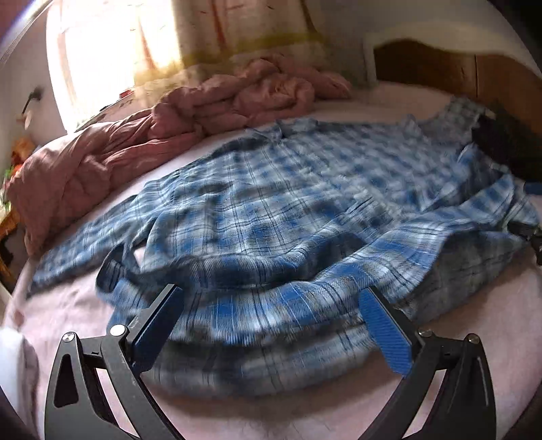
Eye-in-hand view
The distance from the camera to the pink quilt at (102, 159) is 46 centimetres.
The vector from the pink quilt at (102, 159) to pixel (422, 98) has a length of 112 centimetres.
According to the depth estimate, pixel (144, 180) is 48 centimetres from the camera.
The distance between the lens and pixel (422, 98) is 51 centimetres.
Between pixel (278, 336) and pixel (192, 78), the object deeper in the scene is pixel (192, 78).
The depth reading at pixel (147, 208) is 33 centimetres.
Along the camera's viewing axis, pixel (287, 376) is 10 centimetres out.
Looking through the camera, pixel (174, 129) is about 57 centimetres away.
